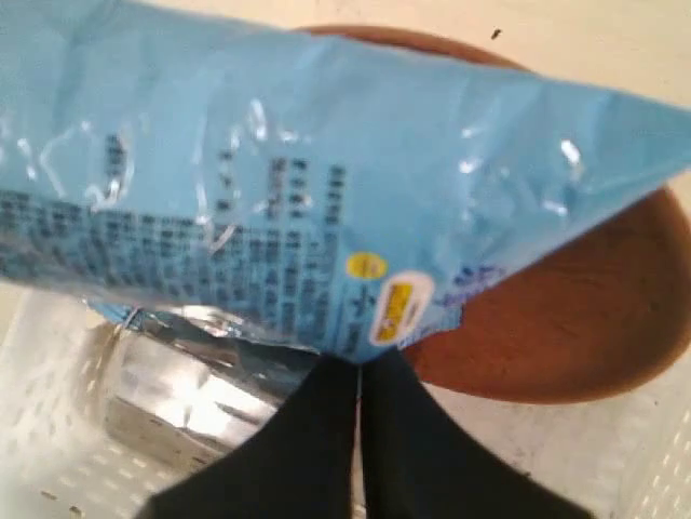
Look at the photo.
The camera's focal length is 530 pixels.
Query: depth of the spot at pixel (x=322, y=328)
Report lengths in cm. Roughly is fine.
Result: Around 9 cm.
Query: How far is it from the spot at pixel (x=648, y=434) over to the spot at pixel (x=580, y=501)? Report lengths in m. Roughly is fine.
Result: Around 0.04 m.
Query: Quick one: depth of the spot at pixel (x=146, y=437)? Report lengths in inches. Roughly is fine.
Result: Around 9 in.
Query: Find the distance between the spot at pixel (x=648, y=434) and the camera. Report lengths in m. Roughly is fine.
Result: Around 0.21 m.
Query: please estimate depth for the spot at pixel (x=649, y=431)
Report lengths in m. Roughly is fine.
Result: Around 0.21 m.
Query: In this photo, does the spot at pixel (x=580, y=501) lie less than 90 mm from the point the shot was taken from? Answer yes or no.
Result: No.
